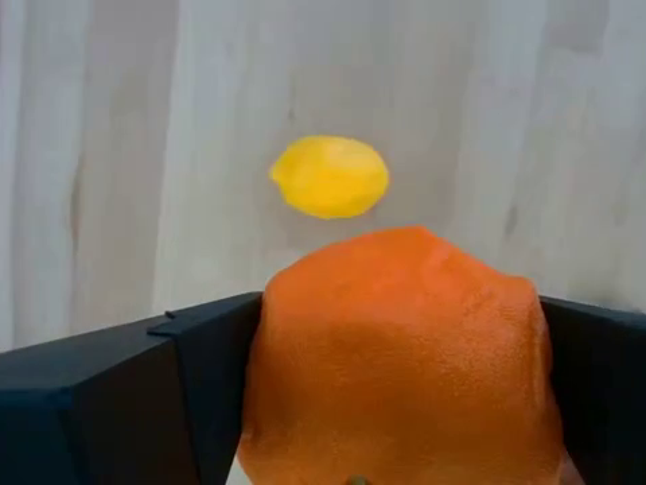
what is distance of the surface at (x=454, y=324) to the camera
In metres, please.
0.086
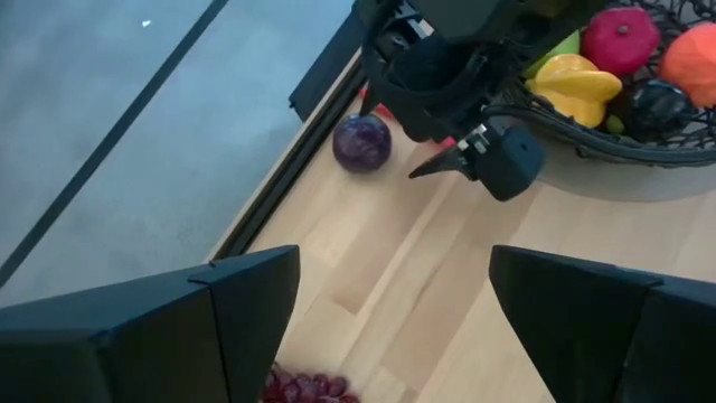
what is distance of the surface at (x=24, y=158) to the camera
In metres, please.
1.528
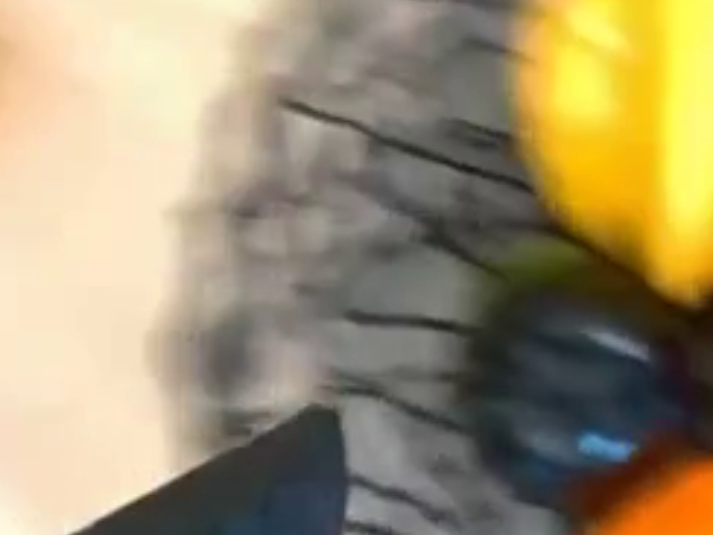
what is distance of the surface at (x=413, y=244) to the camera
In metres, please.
0.287
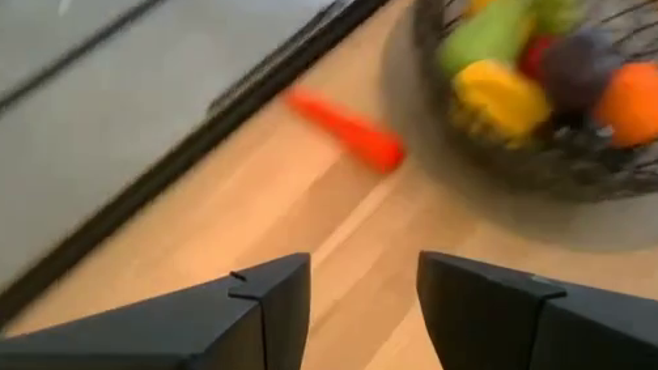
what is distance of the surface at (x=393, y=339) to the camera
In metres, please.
0.342
